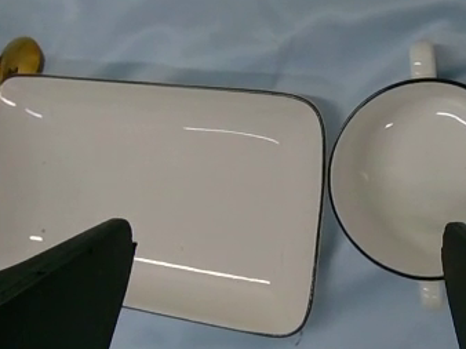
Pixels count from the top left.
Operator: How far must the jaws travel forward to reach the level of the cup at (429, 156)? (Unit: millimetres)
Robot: approx. 124 mm
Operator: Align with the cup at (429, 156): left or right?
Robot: right
